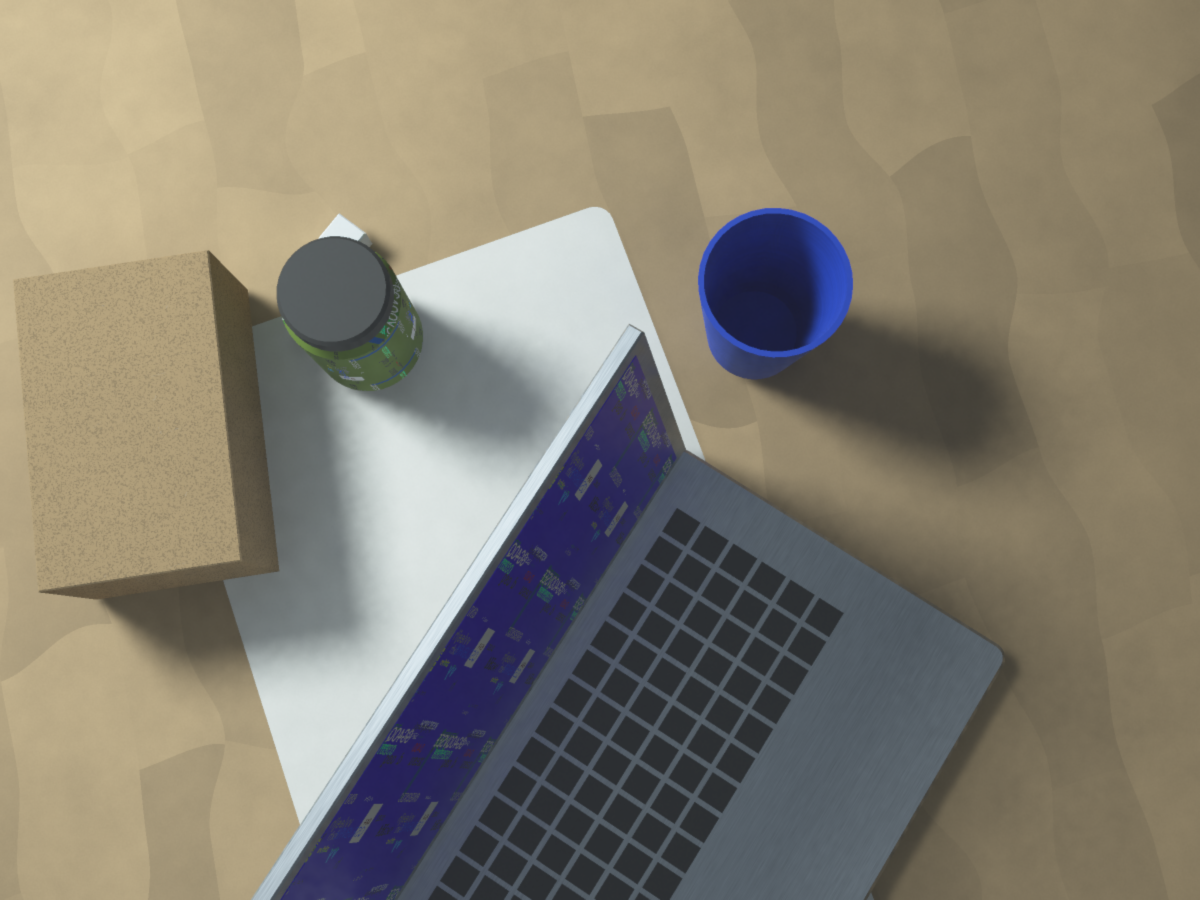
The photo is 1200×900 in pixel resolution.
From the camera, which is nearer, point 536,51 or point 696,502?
point 696,502

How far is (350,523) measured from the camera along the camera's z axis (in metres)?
0.75

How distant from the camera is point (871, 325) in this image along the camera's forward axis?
0.77 metres

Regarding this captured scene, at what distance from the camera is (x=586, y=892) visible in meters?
0.70

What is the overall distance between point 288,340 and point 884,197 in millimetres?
369

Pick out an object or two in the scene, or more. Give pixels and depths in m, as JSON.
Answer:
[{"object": "jar", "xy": [349, 313], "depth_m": 0.663}, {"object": "laptop", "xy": [646, 696], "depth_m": 0.721}]

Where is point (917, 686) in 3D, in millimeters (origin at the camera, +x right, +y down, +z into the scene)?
(177, 132, 722)

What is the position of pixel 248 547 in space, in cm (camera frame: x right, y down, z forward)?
(-18.8, 5.2, 68.9)

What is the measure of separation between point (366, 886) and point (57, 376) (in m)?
0.31

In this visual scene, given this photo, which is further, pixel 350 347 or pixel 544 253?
pixel 544 253

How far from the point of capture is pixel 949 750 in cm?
71.6

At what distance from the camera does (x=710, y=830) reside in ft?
2.33

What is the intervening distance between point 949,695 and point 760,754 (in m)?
0.11

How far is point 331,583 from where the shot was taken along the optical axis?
74.7 cm

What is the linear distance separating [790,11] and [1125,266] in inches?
10.10

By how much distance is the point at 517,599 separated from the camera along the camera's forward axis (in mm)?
600

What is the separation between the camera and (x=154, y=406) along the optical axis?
2.251 feet
